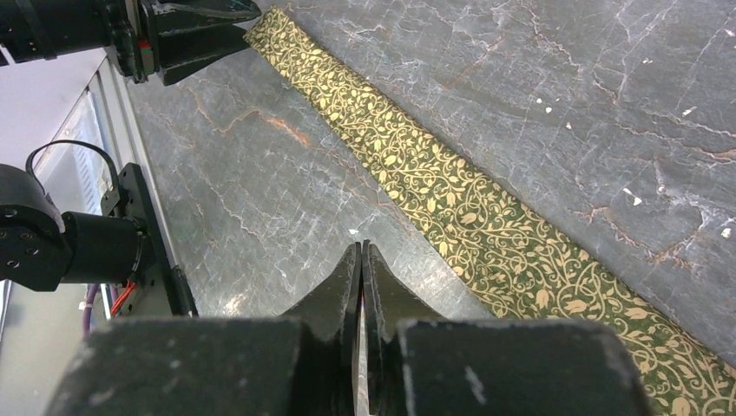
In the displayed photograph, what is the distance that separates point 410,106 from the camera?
237 mm

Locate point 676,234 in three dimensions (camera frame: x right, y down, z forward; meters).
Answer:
(0.131, 0.011, 0.156)

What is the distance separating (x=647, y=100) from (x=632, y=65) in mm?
19

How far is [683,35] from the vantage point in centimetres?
16.8

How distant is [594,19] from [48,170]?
68.2 cm

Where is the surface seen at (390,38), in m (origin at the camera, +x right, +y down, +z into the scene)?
(0.016, -0.117, 0.256)

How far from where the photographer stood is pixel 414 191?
223 millimetres

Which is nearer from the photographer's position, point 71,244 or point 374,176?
point 374,176

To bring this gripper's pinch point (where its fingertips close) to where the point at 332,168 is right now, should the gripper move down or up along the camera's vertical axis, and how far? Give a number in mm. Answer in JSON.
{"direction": "up", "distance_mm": 45}

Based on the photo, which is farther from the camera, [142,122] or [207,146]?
[142,122]

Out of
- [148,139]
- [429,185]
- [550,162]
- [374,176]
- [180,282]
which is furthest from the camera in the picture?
[148,139]

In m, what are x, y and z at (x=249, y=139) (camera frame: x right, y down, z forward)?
(-0.098, -0.059, 0.316)

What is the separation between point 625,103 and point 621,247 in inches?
2.67

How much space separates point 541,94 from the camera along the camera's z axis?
0.196m

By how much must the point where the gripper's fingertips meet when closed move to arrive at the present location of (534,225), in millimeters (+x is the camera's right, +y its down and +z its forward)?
(85, -8, 37)

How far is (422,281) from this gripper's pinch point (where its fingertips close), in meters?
0.075

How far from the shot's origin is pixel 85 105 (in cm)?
51.4

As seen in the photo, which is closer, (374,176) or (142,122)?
(374,176)

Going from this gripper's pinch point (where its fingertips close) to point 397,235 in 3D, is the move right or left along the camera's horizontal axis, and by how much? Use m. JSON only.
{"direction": "right", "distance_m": 0.021}

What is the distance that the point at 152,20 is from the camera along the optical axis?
9.16 inches

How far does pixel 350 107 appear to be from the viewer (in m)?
0.259

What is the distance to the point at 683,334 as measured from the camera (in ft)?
0.489

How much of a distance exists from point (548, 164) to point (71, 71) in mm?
612

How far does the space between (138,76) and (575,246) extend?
11.72 inches

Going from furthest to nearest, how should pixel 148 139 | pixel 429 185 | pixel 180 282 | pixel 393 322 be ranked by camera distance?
pixel 148 139 > pixel 180 282 > pixel 429 185 > pixel 393 322

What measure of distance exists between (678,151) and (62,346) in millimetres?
580

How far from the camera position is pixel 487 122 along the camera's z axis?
20.9cm
